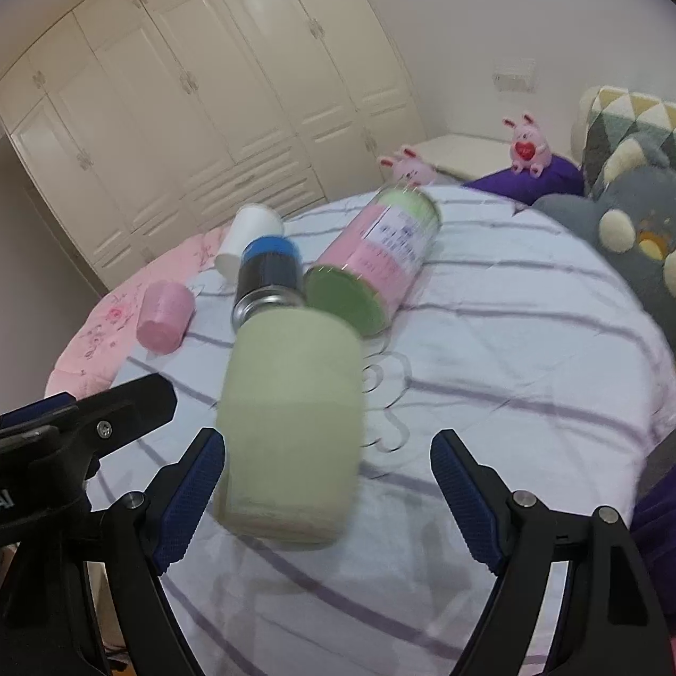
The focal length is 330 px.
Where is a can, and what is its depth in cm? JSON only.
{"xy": [359, 281], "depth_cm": 19.6}
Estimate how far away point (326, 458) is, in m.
0.131
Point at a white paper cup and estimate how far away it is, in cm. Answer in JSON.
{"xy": [256, 220], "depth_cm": 38.1}
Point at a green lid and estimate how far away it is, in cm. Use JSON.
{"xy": [333, 290], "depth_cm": 21.5}
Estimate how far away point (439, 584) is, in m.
0.106
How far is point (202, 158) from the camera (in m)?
1.568
